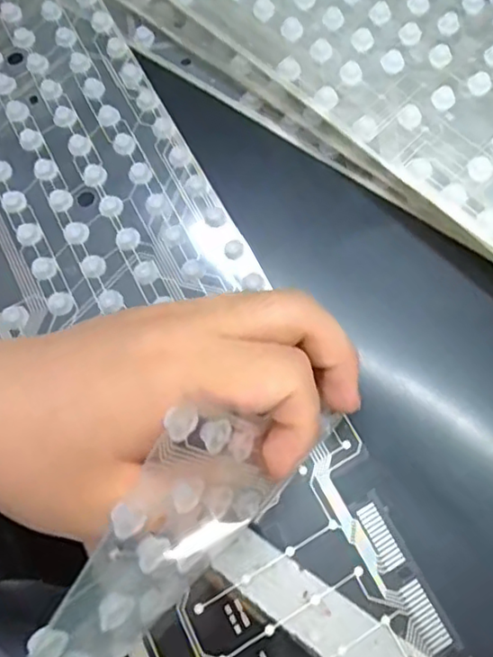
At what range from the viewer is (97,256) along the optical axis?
0.284 metres

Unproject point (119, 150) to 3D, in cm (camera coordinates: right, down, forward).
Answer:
(-6.1, -8.7, 30.2)

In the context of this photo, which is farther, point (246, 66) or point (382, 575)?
point (246, 66)

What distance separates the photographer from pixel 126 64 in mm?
318

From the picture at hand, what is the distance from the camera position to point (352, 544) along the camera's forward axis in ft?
0.774

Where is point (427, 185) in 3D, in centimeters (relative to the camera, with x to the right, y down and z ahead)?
(7.9, -6.2, 25.5)

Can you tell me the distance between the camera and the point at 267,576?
235 mm

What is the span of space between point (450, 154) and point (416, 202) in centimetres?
2.8

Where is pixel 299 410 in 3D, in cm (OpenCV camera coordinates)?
(1.8, 2.7, 20.3)

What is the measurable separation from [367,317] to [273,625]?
13.2 centimetres

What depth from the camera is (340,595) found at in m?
0.231

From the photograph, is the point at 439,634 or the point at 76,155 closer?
the point at 439,634

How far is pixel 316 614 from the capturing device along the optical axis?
22.9 cm

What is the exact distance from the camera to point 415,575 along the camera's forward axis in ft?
0.761

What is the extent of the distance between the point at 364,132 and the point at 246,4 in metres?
0.096

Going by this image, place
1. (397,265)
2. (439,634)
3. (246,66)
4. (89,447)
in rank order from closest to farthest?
(89,447), (439,634), (397,265), (246,66)

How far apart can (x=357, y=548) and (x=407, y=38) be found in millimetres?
234

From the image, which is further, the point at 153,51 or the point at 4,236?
the point at 153,51

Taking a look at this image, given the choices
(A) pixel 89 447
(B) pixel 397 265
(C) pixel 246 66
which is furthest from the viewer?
(C) pixel 246 66

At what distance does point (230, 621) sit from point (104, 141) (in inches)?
8.71

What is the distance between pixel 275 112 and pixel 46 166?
0.114 m

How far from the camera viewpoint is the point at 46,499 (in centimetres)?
20.1

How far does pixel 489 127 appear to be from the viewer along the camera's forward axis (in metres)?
0.266
